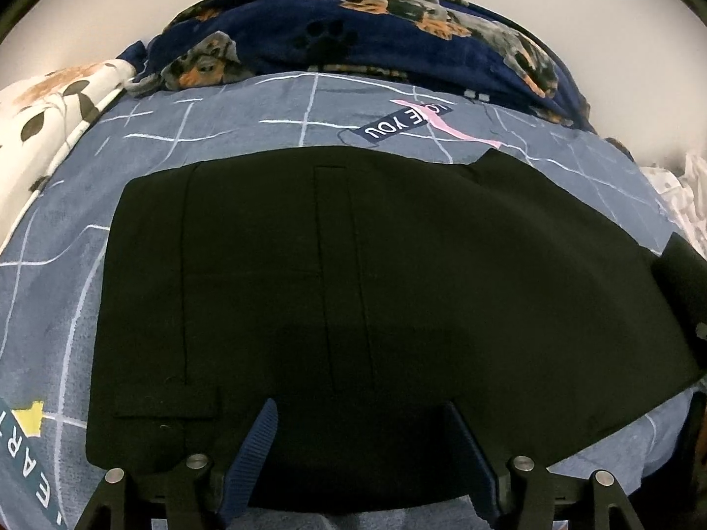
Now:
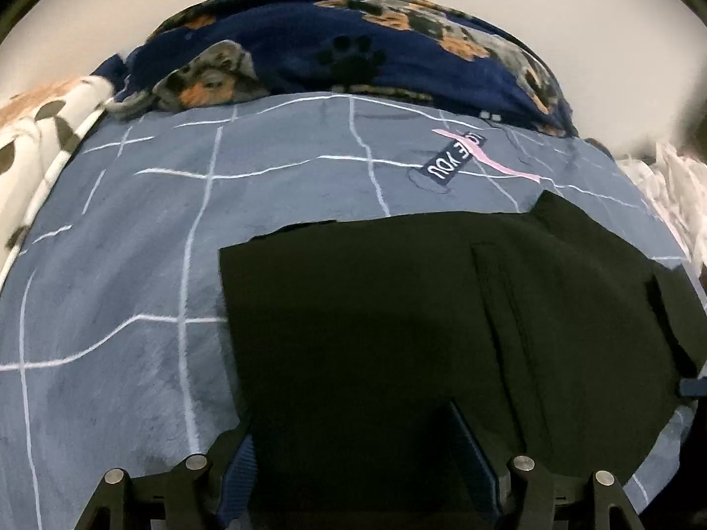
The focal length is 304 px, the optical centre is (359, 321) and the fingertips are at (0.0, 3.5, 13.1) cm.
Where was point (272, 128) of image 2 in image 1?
[236, 101]
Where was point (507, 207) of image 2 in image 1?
[436, 160]
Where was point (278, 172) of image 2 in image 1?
[224, 135]
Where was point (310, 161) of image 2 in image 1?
[252, 124]
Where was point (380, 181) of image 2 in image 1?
[307, 139]
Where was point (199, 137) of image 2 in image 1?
[178, 110]
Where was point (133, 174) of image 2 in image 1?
[121, 138]
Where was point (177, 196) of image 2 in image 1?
[146, 154]
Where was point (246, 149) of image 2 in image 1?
[209, 118]
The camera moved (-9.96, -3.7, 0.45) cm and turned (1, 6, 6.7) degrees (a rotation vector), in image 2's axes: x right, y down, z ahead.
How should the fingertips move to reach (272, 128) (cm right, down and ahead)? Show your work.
In image 1: (236, 101)
Lens distortion: too large to triangulate
Estimated depth ~ 21.7 cm
Right of the camera ~ -7.5 cm
Down from the camera ~ -16.8 cm
Offset = (right, down, depth) - fingertips = (-7.5, -16.8, 21.7) - (0.0, 3.5, 13.1) = (-7.5, -20.3, 8.6) cm
Would the fingertips close on that exact spot? no
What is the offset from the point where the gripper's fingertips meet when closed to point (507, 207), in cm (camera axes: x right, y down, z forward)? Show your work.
In image 1: (436, 160)
Lens distortion: too large to triangulate
Estimated depth ~ 22.9 cm
Right of the camera ~ 13.0 cm
Down from the camera ~ -9.9 cm
Offset = (right, down, depth) - fingertips = (13.0, -9.9, 22.9) - (0.0, 3.5, 13.1) = (13.0, -13.4, 9.8) cm
Would the fingertips close on that exact spot? no
